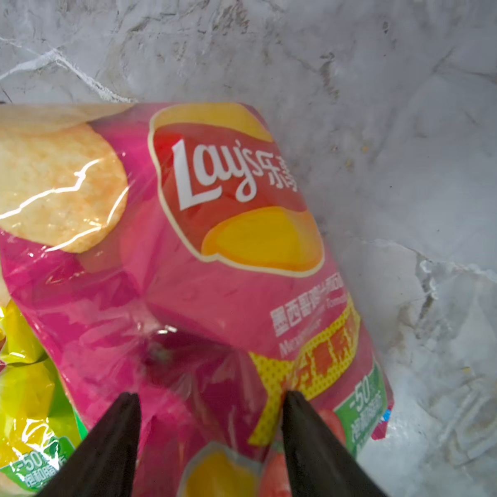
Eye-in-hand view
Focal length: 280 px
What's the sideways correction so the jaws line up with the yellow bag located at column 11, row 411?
14.6 centimeters to the left
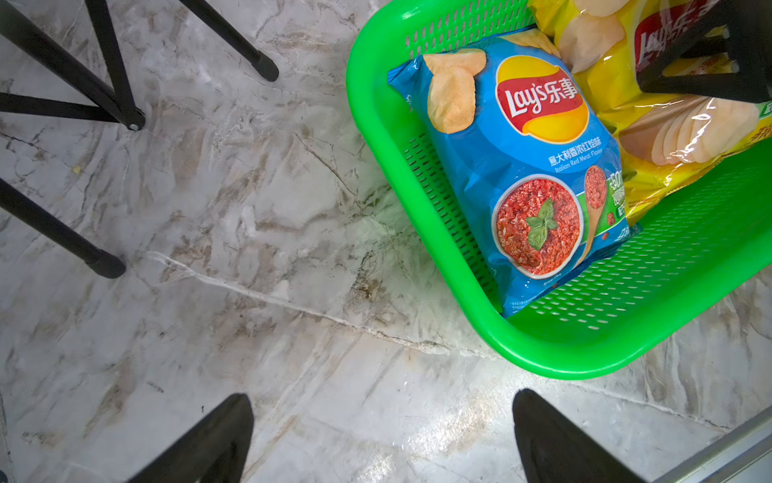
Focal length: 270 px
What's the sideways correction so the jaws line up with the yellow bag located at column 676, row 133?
22.0 centimeters to the right
